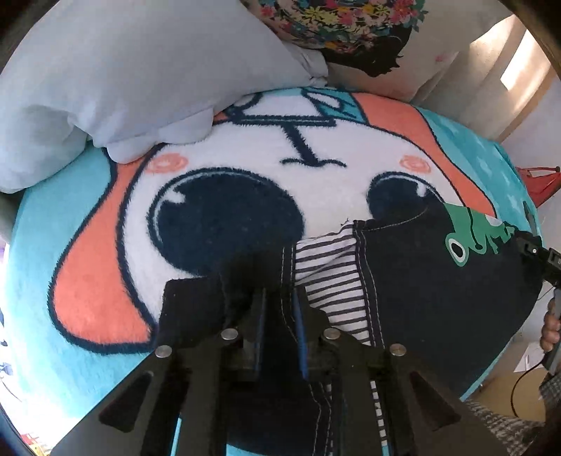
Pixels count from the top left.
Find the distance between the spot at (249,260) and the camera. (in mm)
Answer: Close to 119mm.
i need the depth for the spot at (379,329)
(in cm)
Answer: It's 10.6cm away.
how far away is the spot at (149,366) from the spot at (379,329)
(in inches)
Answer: That's roughly 4.5in.
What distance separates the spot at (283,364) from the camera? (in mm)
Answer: Around 94mm.
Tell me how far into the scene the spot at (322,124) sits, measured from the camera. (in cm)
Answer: I'd say 18.9cm.
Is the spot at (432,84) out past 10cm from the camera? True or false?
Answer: true
